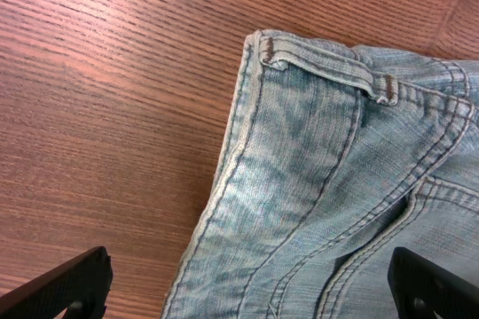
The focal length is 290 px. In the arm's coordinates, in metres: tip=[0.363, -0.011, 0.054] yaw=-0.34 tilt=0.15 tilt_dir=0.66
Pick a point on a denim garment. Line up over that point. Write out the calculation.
Denim garment: pixel (377, 160)
Where the gripper would land: (241, 181)
Gap right in the image: about 0.060 m
Gap up in the image: about 0.021 m
Image right, in the arm's axes = (cos(yaw), sin(yaw)) = (cos(-0.34), sin(-0.34)) = (0.943, -0.333)
Image up, in the arm's axes = (-sin(yaw), cos(yaw)) = (0.333, 0.943)
Move = gap right * image right + gap up * image up = 0.060 * (0.943, -0.333) + 0.021 * (0.333, 0.943) = (0.064, 0.000) m
Target = tip + move = (0.363, -0.011) + (0.064, 0.000) = (0.427, -0.011) m
Distance to move = sqrt(0.064^2 + 0.000^2) = 0.064 m
Lined up before moving (within 0.02 m)? 0.064 >= 0.02, so no
